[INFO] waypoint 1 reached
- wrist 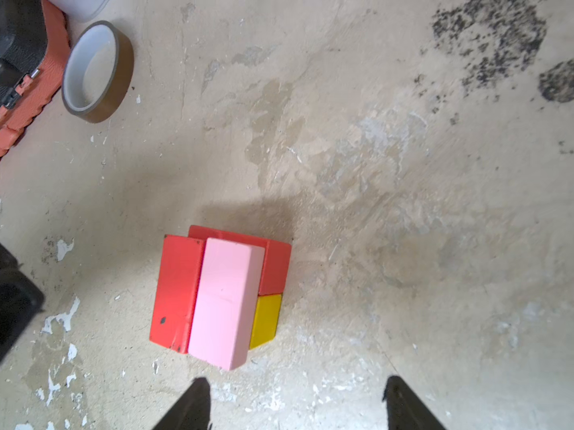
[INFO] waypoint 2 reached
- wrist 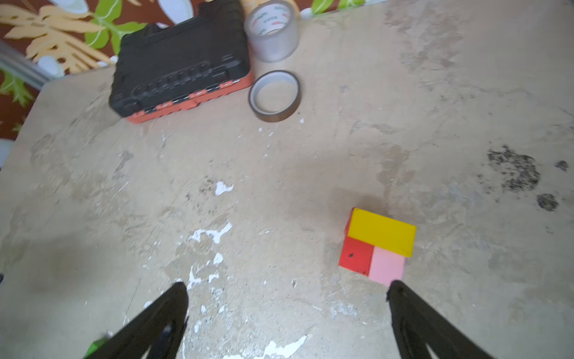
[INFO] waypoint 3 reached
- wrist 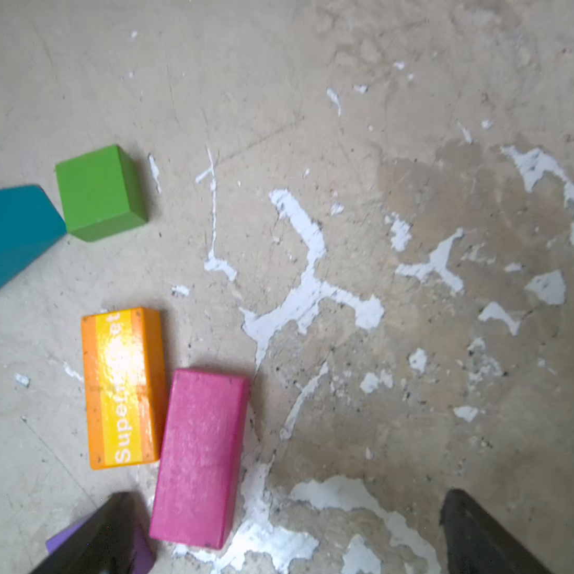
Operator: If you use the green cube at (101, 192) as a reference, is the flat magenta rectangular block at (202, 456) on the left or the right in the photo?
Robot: right
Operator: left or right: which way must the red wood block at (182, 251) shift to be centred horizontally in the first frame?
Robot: right
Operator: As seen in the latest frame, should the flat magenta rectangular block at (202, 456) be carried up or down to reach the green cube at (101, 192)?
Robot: up
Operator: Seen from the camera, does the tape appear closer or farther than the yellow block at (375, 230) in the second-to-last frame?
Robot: farther
